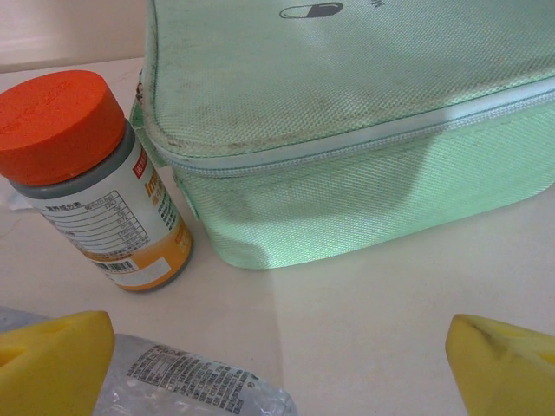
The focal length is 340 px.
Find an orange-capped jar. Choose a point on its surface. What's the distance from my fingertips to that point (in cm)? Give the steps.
Where the fingertips would meet: at (280, 329), depth ≈ 9.4 cm
Orange-capped jar: at (74, 158), depth ≈ 12.1 cm
Ahead = object depth − fingertip depth = 12.1 − 9.4 = 2.7 cm
Right of the fingertips ≈ -7.4 cm
Down from the fingertips ≈ -5.2 cm
Distance = √(ahead² + right² + down²) = √(2.7² + (-7.4)² + (-5.2)²) = 9.4 cm
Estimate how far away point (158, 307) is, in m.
0.186
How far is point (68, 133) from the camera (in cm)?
11.6
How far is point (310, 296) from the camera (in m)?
0.178
